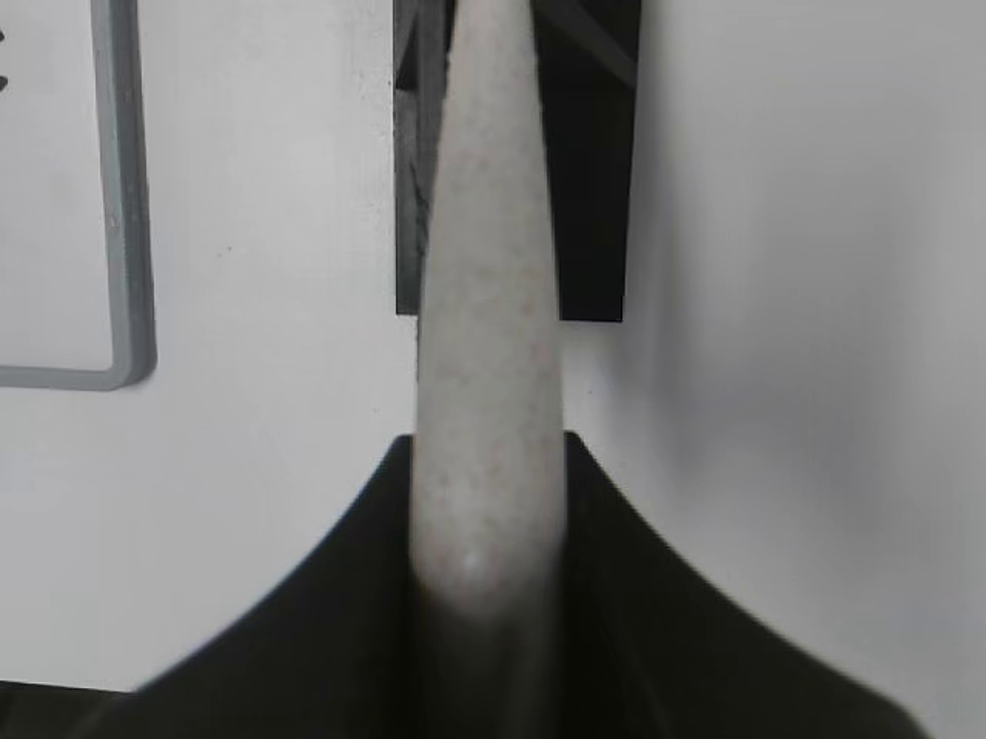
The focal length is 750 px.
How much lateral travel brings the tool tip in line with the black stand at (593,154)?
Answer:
Something like 0.035m to the right.
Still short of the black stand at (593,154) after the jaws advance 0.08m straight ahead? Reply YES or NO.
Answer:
YES.
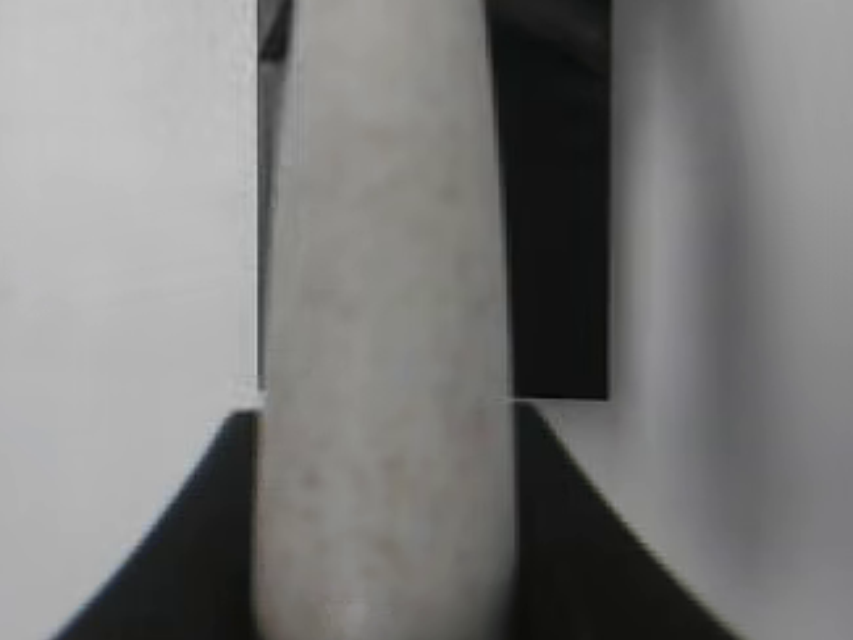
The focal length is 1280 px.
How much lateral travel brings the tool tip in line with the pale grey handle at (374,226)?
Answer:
Something like 0.001m to the left.
